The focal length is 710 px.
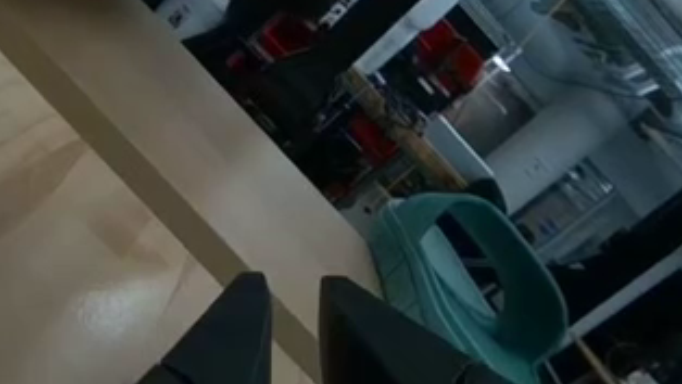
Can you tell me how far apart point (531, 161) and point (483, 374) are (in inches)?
154.51

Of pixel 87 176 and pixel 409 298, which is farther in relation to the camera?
pixel 87 176

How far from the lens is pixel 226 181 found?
0.313 m

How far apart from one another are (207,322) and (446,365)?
2.9 centimetres

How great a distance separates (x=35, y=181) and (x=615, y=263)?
591 mm

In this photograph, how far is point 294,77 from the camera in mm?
728

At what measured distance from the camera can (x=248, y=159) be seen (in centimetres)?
37.3

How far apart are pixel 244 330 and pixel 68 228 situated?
42.2 cm

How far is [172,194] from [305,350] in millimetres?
77

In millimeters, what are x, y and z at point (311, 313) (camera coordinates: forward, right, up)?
(277, -12, -48)

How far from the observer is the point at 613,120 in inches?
152.48

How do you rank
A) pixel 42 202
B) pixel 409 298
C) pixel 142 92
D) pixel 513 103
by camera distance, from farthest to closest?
pixel 513 103
pixel 42 202
pixel 409 298
pixel 142 92

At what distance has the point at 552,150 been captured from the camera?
3.878 metres

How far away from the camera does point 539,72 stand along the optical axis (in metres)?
3.834

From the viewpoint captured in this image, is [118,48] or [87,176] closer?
[118,48]

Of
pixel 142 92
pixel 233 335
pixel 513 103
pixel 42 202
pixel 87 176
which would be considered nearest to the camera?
pixel 233 335

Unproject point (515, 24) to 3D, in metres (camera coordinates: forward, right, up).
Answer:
(3.791, 0.880, 0.861)

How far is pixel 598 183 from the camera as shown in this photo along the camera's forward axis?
12.794ft

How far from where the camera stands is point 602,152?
153.01 inches

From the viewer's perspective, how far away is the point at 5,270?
378mm

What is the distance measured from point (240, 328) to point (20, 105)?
1.705 ft

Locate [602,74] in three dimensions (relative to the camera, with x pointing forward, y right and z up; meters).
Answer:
(3.846, 1.320, 0.602)

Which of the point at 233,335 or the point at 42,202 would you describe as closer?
the point at 233,335
